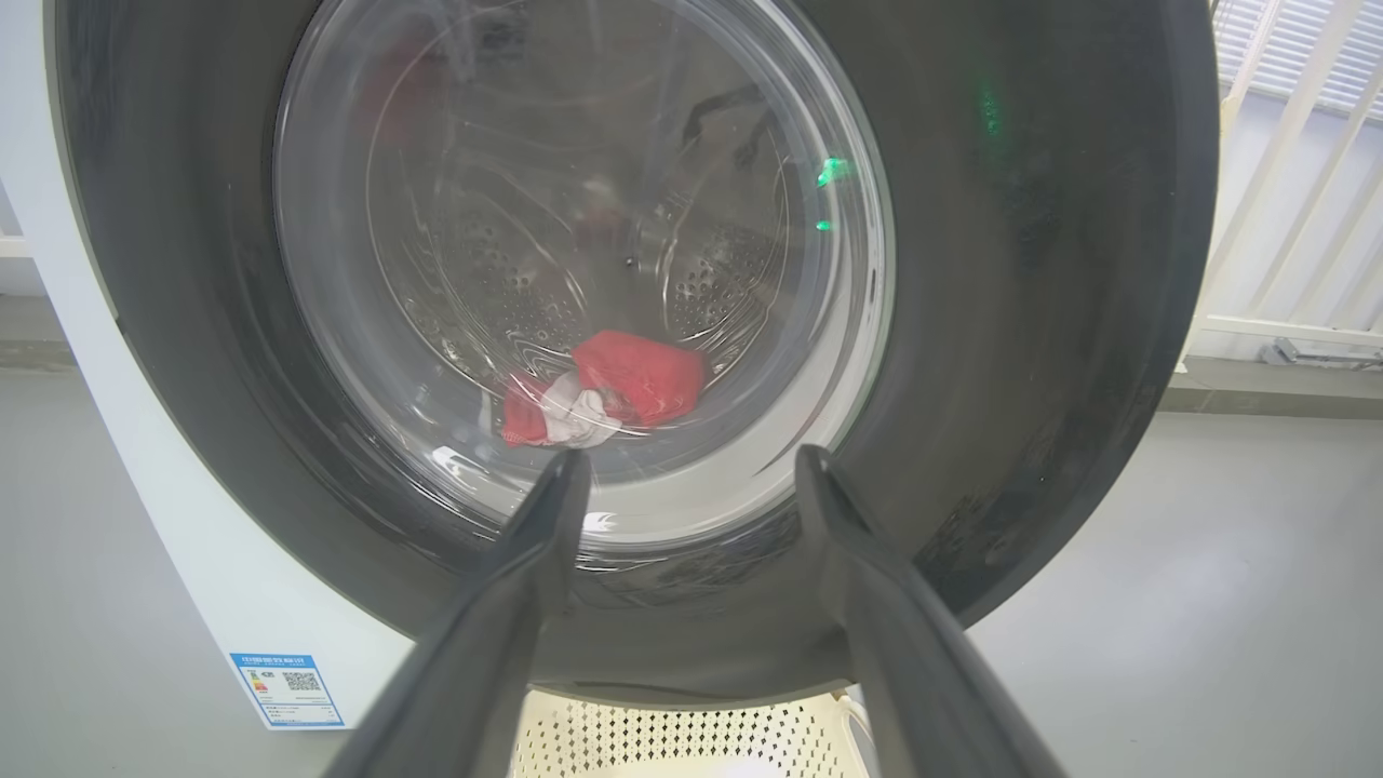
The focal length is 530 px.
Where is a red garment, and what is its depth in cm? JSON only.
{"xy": [645, 374], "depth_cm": 40.2}
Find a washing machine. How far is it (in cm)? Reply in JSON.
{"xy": [362, 196], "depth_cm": 29.4}
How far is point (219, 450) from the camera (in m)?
0.287
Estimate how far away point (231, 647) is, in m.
0.401
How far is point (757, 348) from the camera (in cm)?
36.7
